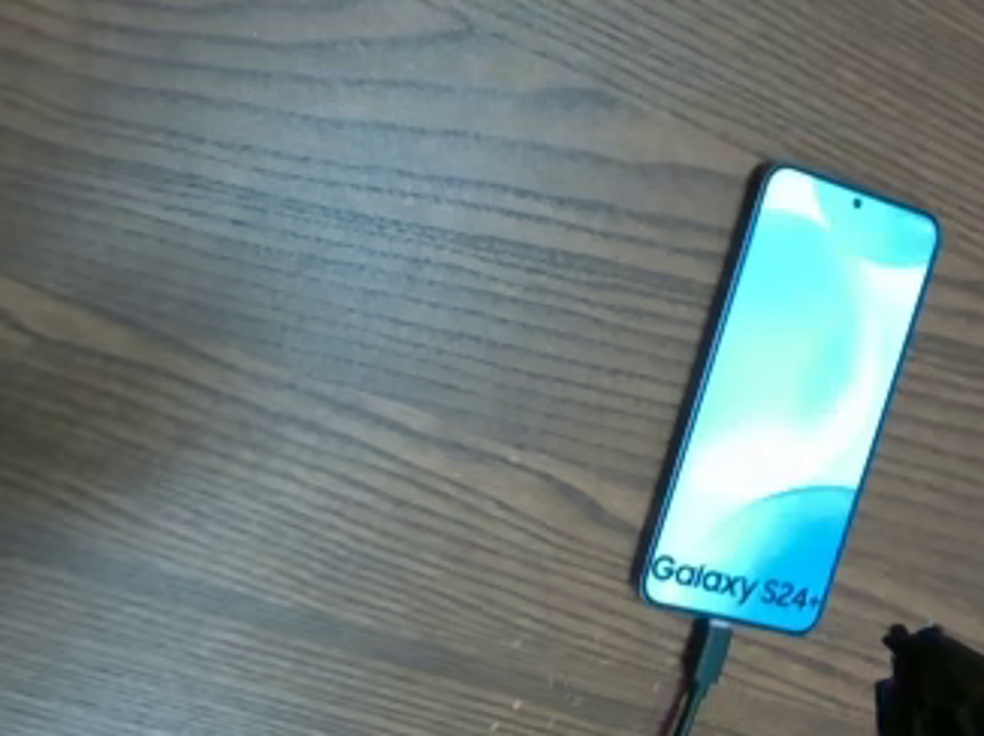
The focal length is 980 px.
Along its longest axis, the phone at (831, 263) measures 0.155 m.
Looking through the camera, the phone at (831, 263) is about 0.336 m away.
